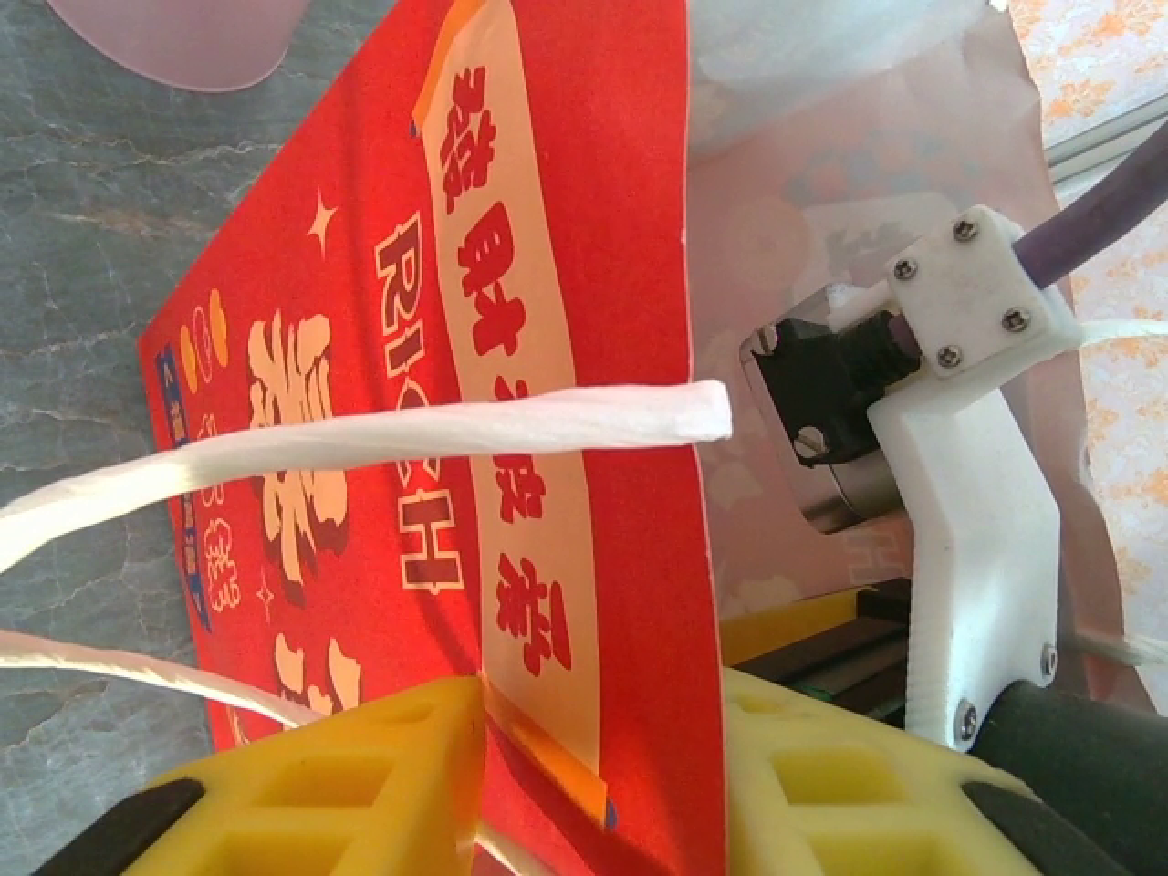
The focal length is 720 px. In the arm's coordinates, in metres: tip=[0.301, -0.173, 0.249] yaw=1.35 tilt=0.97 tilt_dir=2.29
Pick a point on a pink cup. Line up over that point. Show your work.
Pink cup: pixel (185, 44)
Spot straight below the gripper: (310, 680)
Gap right in the picture ≈ -0.037 m
Gap up in the picture ≈ 0.247 m
Picture right, in the arm's axes = (cos(yaw), sin(yaw)) = (cos(1.35), sin(1.35)) = (0.219, 0.976)
Picture up, in the arm's axes = (-sin(yaw), cos(yaw)) = (-0.976, 0.219)
Move = gap right × picture right + gap up × picture up = -0.037 × (0.219, 0.976) + 0.247 × (-0.976, 0.219) = (-0.249, 0.018) m
Goal = tip + move = (0.301, -0.173) + (-0.249, 0.018) = (0.052, -0.155) m
Length of the move = √((-0.249)² + 0.018²) = 0.250 m
Lined up already (within 0.02 m)? 0.250 ≥ 0.02, so no
